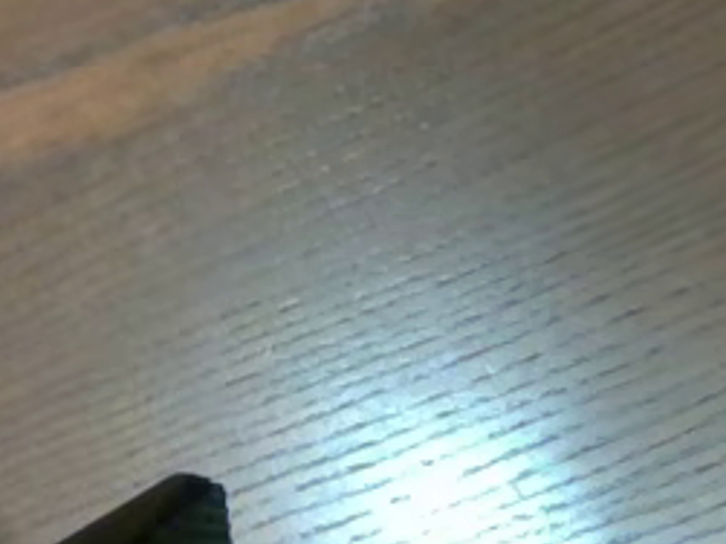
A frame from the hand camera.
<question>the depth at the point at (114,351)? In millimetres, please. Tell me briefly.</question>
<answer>234 millimeters.</answer>
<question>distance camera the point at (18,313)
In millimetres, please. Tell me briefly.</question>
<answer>235 millimeters or so.</answer>
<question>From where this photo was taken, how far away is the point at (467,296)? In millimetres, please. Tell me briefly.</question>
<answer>214 millimeters or so.</answer>
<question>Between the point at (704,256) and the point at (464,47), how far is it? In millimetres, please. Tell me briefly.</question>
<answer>~71 millimeters</answer>
